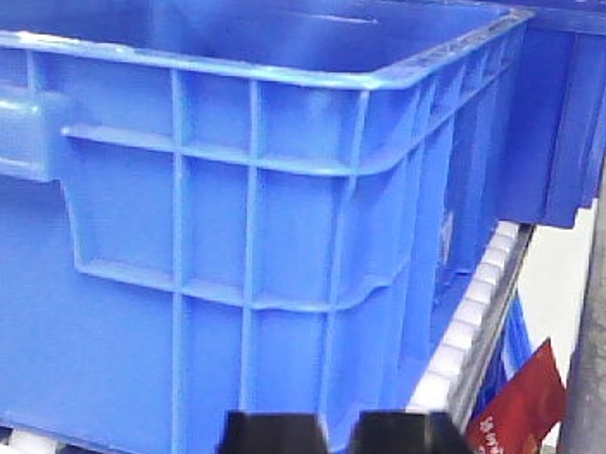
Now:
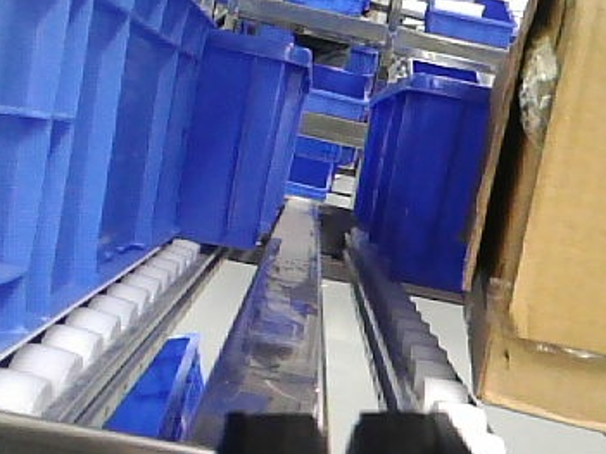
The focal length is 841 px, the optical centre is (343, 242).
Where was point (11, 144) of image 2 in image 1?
[360, 316]
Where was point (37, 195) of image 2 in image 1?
[382, 343]
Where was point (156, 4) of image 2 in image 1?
[475, 69]
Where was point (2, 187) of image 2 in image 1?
[354, 351]
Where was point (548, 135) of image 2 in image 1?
out of view
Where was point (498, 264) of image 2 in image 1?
out of view
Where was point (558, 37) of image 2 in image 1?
out of view
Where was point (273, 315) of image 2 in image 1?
out of view
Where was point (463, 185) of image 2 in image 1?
out of view
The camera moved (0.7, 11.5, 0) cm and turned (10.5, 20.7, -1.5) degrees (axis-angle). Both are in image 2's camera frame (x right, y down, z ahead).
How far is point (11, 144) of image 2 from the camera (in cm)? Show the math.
Same point in image 1: (360, 316)
Lens distortion: small
With the camera's turn undone = (360, 316) rotated by (-10.5, -20.7, 1.5) degrees = (34, 483)
Shift in y = 483 - 144 = 339 px
Pixels from centre = 483 - 242 = 241 px
Depth = (focal length * move down - pixels from centre * move ahead) / shift = (841 * 11.5 - 241 * 0) / 339 = (9671.5 - 0) / 339 = 9671.5 / 339 = 28.5 cm
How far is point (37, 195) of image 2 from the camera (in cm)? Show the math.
Same point in image 1: (382, 343)
Lens distortion: small
With the camera's turn undone = (382, 343) rotated by (-10.5, -20.7, 1.5) degrees = (58, 513)
Shift in y = 513 - 195 = 318 px
Pixels from centre = 513 - 242 = 271 px
Depth = (focal length * move down - pixels from centre * move ahead) / shift = (841 * 11.5 - 271 * 0) / 318 = (9671.5 - 0) / 318 = 9671.5 / 318 = 30.4 cm
